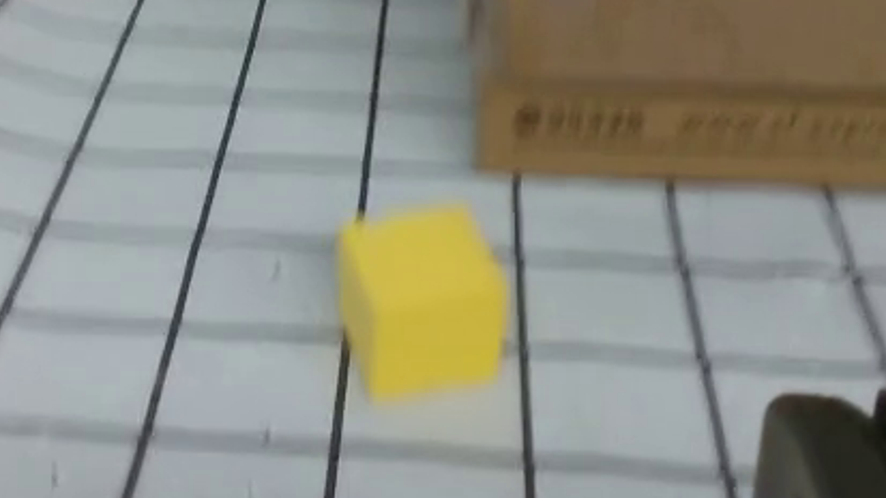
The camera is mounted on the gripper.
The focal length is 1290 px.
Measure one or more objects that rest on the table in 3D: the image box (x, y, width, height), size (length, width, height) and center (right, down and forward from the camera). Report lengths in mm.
1. yellow cube: [339, 206, 169, 195]; [38, 34, 36]; [-8, 17, 350] mm

